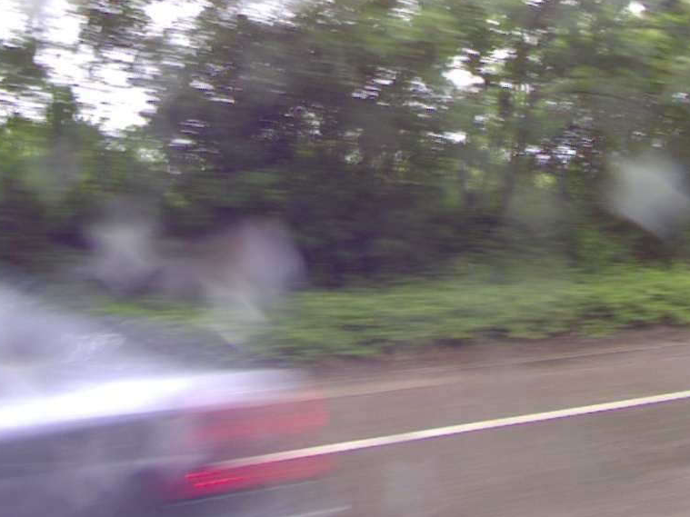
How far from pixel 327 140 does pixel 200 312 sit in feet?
26.9

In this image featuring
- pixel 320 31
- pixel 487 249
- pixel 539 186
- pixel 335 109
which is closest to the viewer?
pixel 320 31

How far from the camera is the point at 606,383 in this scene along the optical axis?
774cm

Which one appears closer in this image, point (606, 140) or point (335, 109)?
point (335, 109)

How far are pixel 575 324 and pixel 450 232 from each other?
1906 millimetres

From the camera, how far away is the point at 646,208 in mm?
12502

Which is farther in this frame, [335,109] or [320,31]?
[335,109]

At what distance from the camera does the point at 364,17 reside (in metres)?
7.69

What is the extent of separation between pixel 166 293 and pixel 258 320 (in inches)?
11.7

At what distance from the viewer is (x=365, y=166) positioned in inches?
390

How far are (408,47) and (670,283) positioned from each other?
4.94 m

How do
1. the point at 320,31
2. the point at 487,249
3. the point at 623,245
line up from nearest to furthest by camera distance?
the point at 320,31 < the point at 487,249 < the point at 623,245

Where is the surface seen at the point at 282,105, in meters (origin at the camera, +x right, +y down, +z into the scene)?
(-0.66, -1.53, 9.27)

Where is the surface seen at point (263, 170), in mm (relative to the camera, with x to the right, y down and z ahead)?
(-737, -756, 7925)

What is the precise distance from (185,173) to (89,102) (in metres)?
2.09

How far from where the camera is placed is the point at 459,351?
8136mm

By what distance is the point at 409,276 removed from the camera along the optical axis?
9439 millimetres

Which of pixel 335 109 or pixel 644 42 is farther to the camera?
pixel 644 42

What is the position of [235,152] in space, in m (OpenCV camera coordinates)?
(-1.01, -0.94, 8.13)

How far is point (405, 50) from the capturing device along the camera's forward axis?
297 inches

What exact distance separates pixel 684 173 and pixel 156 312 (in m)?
11.3

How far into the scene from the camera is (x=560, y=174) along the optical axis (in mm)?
13634

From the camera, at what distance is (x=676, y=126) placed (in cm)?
1227
